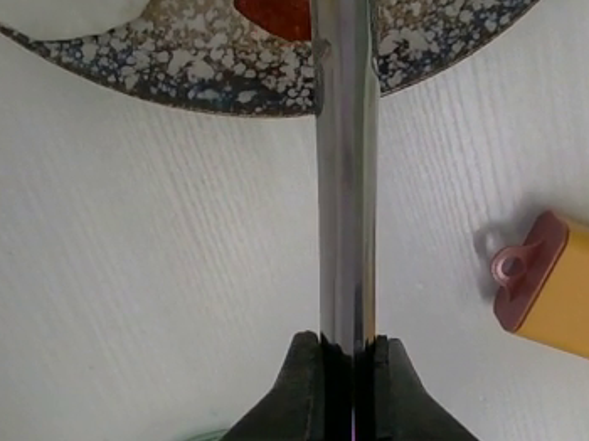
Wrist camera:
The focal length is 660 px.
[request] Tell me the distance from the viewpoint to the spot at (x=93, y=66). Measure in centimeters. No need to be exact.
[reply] 23 cm
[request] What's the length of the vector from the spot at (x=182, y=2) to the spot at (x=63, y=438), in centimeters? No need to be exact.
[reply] 20 cm
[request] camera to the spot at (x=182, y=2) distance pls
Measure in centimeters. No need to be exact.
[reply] 23 cm
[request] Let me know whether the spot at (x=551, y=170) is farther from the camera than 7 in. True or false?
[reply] true
